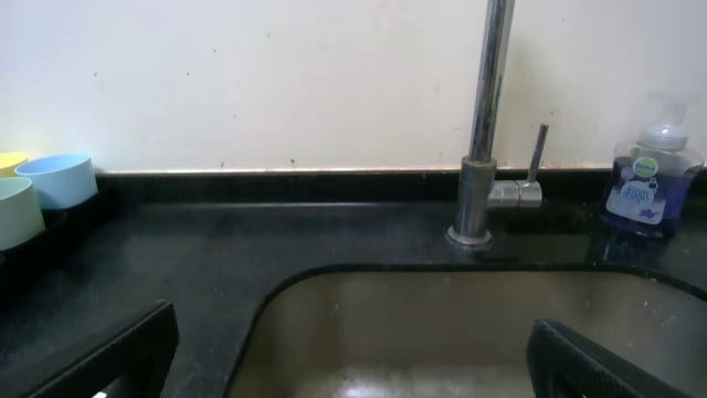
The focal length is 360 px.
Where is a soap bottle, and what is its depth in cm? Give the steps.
Location: (656, 165)
Opposite edges: (628, 229), (682, 98)
Apparent size = sqrt((682 - 628)**2 + (229 - 98)**2) = 142 px
True size ~ 16.6 cm
Distance = focal length * true size / apparent size = 360 * 16.6 / 142 = 42.1 cm
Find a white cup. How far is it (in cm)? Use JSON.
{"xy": [20, 213], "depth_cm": 38.3}
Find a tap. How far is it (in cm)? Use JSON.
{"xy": [484, 194], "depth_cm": 41.5}
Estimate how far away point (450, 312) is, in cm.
39.6
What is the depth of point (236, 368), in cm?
27.9
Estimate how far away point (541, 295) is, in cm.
39.6
